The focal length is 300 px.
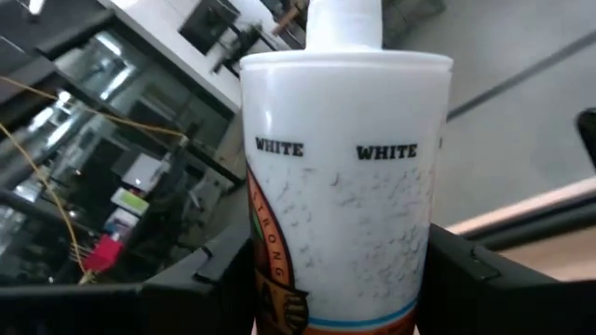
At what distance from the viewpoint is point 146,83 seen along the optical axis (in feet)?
12.01

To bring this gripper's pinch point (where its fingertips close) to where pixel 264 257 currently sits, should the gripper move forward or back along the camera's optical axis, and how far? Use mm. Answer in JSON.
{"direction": "back", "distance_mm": 40}

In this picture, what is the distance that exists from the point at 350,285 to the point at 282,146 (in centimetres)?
3.3

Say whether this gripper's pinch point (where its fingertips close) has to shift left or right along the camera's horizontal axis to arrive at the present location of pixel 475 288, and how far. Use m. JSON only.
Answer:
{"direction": "right", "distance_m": 0.024}

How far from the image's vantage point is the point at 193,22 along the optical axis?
273.4 centimetres

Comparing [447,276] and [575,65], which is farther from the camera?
[575,65]

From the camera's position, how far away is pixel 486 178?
4.151 feet

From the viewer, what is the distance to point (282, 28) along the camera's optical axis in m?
2.66

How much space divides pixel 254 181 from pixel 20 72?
3.89 meters

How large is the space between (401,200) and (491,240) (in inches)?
10.77

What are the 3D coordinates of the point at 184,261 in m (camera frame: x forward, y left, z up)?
(0.065, 0.026, -0.020)

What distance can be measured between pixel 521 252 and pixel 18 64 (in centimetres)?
400.5

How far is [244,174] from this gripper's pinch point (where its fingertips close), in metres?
3.03

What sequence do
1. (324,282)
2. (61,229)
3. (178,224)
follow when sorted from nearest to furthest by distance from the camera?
1. (324,282)
2. (61,229)
3. (178,224)

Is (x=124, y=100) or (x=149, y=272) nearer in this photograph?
(x=149, y=272)

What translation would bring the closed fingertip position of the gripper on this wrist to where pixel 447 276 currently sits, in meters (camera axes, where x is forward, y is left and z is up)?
(-0.040, -0.023, -0.007)

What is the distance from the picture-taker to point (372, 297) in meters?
0.07

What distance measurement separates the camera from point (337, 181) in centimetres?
5.9

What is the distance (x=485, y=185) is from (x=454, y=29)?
1.40 metres

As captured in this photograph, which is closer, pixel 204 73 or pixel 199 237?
pixel 199 237

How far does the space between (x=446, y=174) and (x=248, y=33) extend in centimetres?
214.9

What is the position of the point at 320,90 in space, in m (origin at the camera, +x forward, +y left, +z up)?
(0.056, -0.003, 0.014)

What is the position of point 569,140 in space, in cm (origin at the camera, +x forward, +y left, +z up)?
(112.1, -100.0, 10.3)

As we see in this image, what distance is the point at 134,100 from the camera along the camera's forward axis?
3531 millimetres

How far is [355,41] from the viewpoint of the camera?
0.07m

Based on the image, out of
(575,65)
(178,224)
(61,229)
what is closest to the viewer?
(575,65)

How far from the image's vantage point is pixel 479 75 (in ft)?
5.47
